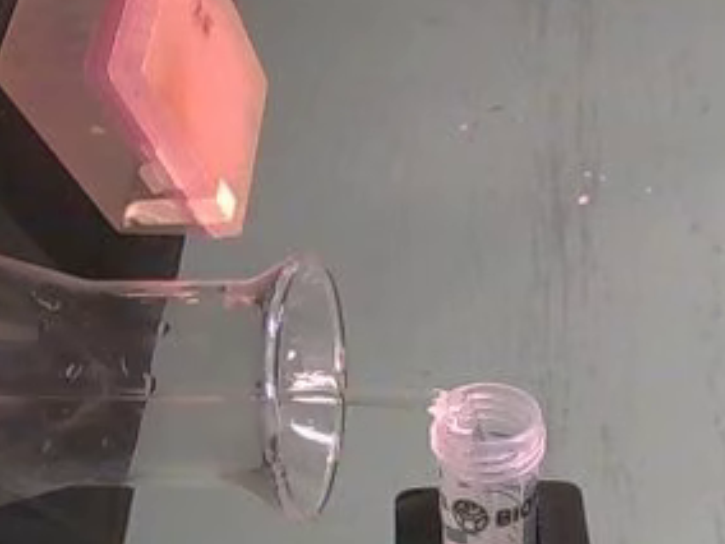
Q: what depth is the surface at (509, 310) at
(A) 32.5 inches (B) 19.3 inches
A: A
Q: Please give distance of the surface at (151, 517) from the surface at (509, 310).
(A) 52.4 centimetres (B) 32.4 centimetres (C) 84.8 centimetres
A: B
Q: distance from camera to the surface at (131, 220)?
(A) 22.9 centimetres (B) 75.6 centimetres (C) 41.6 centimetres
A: C
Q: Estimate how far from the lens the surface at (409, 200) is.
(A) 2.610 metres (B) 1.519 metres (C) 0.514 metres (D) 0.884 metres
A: D
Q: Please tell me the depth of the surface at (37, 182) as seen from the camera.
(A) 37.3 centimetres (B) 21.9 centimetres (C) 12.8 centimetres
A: A
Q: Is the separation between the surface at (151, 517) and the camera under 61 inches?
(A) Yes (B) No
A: A
